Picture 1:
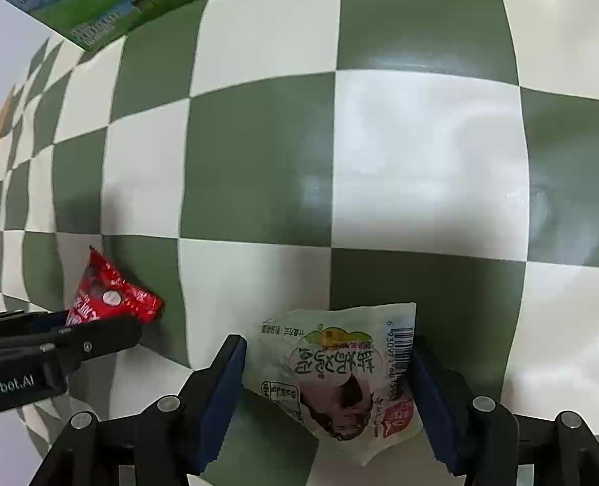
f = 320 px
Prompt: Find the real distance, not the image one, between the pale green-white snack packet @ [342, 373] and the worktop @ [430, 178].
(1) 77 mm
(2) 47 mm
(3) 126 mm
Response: (1) 77 mm

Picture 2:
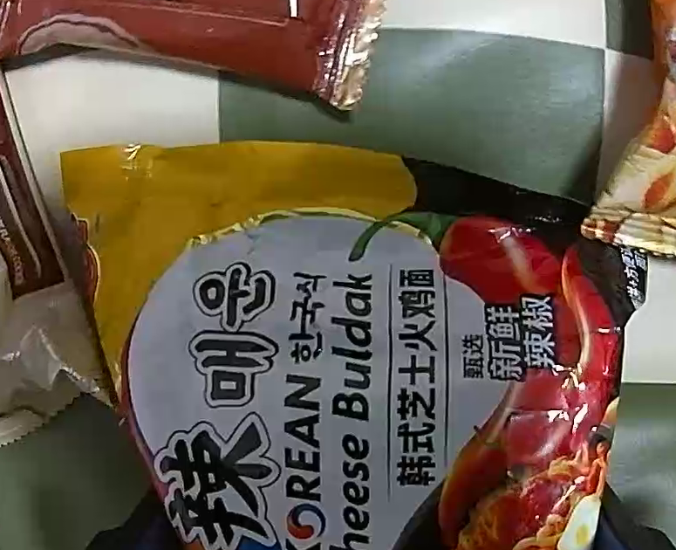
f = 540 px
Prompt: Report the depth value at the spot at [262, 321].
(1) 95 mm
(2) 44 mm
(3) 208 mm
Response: (1) 95 mm

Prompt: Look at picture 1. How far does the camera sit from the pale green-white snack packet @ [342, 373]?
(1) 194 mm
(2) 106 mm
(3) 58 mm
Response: (2) 106 mm

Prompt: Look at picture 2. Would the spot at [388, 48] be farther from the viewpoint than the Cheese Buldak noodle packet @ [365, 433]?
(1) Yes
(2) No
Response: (1) Yes

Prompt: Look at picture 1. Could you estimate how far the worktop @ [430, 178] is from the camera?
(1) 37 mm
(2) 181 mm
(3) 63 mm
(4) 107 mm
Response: (4) 107 mm

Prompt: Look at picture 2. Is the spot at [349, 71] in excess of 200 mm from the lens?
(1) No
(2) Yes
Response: (1) No

